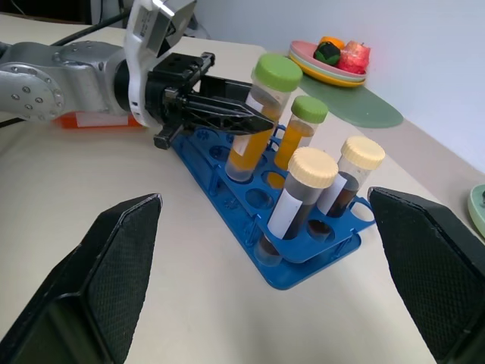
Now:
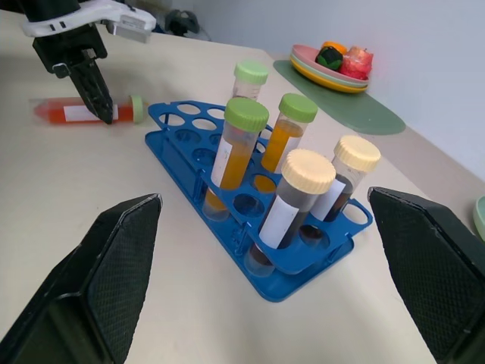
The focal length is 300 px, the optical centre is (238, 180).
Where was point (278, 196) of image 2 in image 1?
[285, 190]
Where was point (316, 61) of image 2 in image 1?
[314, 56]
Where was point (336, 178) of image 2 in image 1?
[342, 175]
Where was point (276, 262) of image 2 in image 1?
[282, 251]
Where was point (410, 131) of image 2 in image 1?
[408, 124]
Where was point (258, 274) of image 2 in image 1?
[266, 263]
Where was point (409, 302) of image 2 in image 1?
on the gripper
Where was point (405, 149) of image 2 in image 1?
[402, 142]
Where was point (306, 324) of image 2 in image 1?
[313, 309]
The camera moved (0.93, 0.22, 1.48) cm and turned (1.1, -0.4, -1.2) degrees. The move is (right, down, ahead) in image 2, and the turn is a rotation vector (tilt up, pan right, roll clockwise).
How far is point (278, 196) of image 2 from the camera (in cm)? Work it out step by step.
Match in image 1: (285, 190)
Lens distortion: small
With the camera's turn undone = (285, 190) rotated by (-1.1, 0.4, 1.2) degrees = (287, 197)
Shift in x = 287 - 278 = 9 px, too small to triangulate
Depth ≈ 20.3 cm
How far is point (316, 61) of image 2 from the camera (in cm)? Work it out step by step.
Match in image 1: (314, 56)
Lens distortion: small
With the camera's turn undone = (314, 56) rotated by (-1.1, 0.4, 1.2) degrees = (318, 64)
Shift in y = 64 - 61 = 3 px, too small to triangulate
Depth ≈ 69.6 cm
